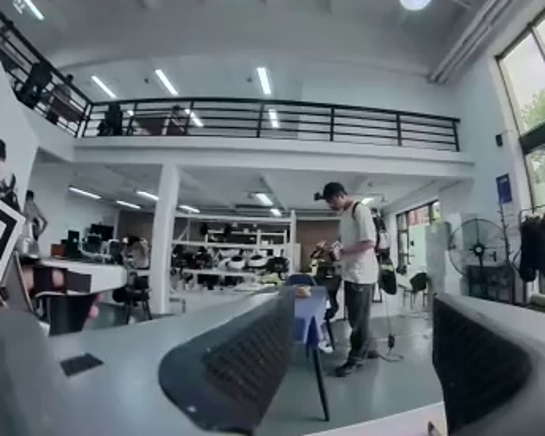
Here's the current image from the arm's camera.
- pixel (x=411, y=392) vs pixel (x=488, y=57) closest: pixel (x=411, y=392)
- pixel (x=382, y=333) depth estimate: 294 cm
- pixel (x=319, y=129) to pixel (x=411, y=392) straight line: 395 cm
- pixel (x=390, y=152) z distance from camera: 337 cm
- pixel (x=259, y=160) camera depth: 371 cm
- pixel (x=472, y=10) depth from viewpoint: 219 cm
